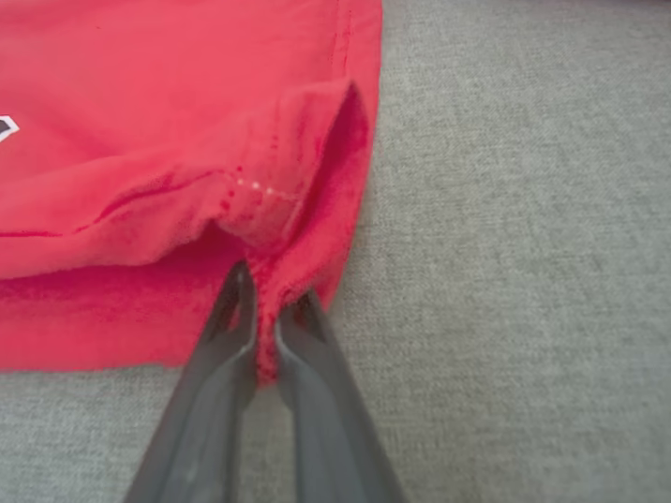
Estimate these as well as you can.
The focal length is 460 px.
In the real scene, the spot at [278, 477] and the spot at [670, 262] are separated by 9.9cm, point to point.
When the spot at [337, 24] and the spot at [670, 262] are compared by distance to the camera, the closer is the spot at [670, 262].
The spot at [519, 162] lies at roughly 13.0cm from the camera.
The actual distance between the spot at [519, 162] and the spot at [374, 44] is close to 6.8cm.
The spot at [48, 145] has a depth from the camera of 14.6cm.
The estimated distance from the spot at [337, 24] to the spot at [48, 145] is 11.3cm.
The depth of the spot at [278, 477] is 9.6cm.
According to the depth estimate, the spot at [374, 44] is 16.2cm from the camera.
